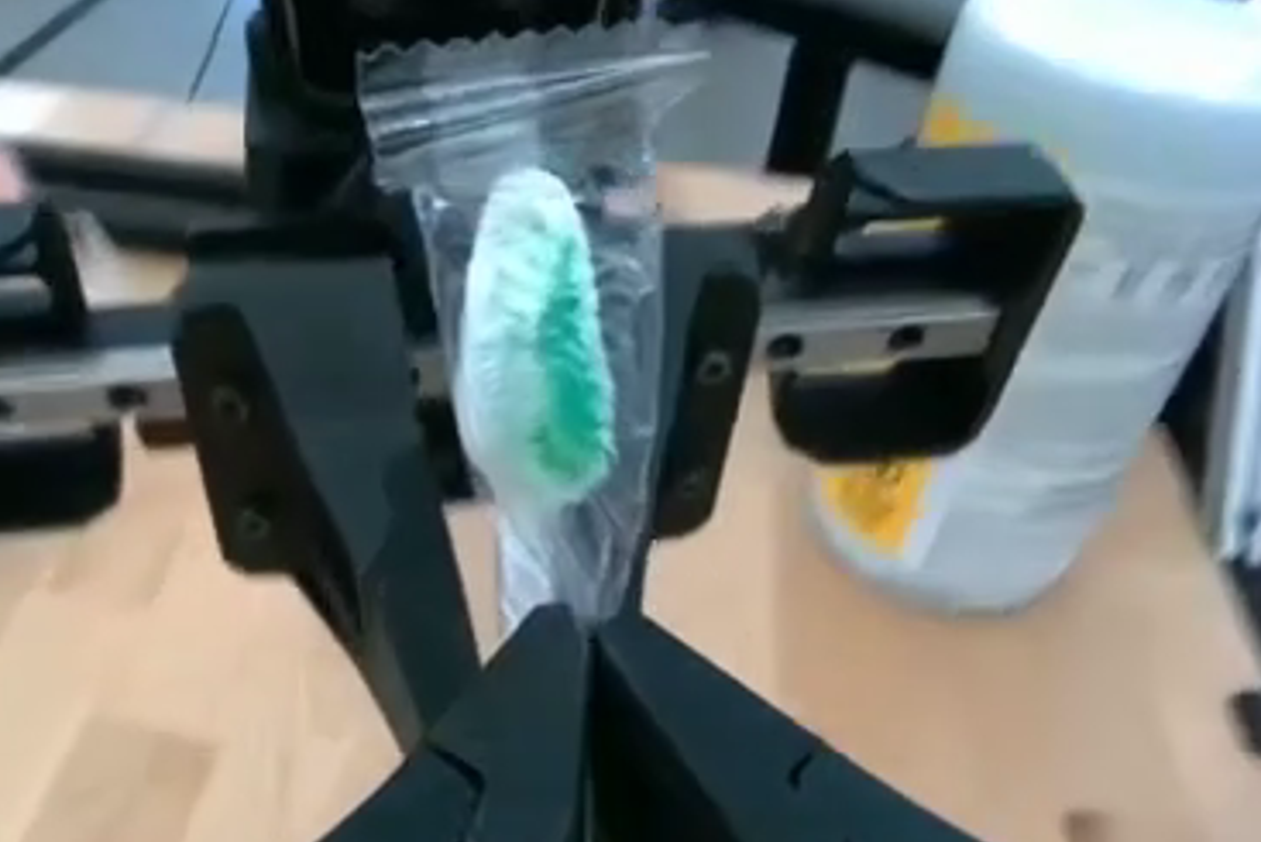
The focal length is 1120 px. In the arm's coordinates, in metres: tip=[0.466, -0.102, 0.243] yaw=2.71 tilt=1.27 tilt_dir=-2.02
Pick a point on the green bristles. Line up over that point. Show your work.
Green bristles: pixel (558, 372)
Spot straight below the gripper: below the image
Error right in the image ~ -0.004 m
Error up in the image ~ 0.013 m
Image right, in the arm's axes = (cos(yaw), sin(yaw)) = (cos(2.71), sin(2.71)) = (-0.908, 0.418)
Image up, in the arm's axes = (-sin(yaw), cos(yaw)) = (-0.418, -0.908)
Move = error right * image right + error up * image up = -0.004 * (-0.908, 0.418) + 0.013 * (-0.418, -0.908) = (-0.002, -0.013) m
Goal = tip + move = (0.466, -0.102) + (-0.002, -0.013) = (0.464, -0.115) m
Length of the move = sqrt((-0.002)**2 + (-0.013)**2) = 0.013 m
Lined up already (within 0.02 m)? 0.013 < 0.02, so yes
